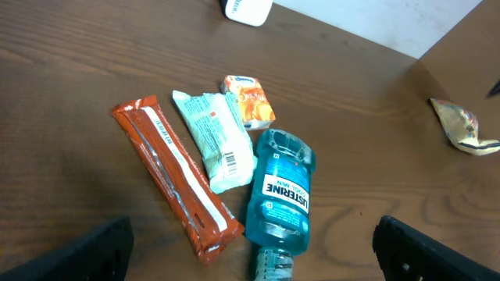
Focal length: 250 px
Measured from the camera, the packet at (212, 226) is 23.0 centimetres away.
The side of the gripper that the packet at (212, 226) is on is the left.
